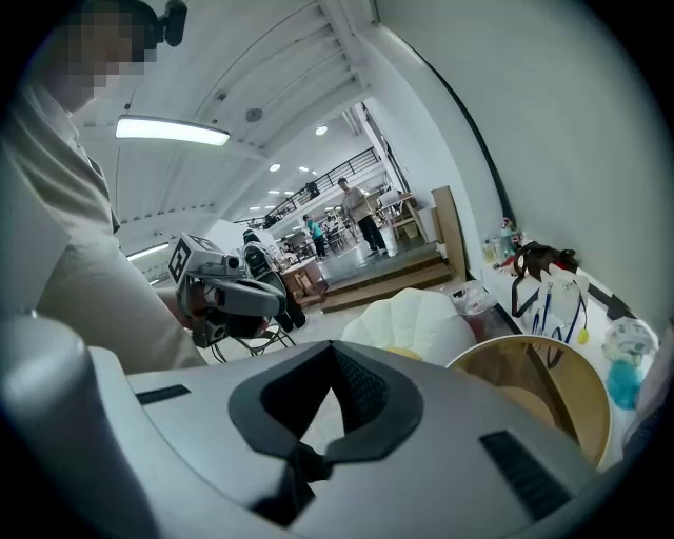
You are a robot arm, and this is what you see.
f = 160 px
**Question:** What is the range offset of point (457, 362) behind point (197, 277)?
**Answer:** 0.284 metres farther.

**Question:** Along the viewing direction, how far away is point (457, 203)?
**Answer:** The camera is 1.157 metres from point (457, 203).

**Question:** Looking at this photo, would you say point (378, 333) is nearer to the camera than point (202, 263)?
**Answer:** No.

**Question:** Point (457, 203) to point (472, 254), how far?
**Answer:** I get 0.481 metres.

